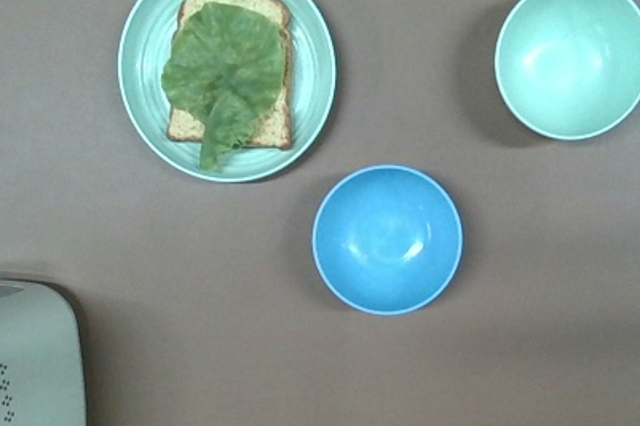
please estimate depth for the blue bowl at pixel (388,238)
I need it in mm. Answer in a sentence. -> It's 596 millimeters away.
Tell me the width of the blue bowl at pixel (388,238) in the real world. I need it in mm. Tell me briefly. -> Around 135 millimeters, I'd say.
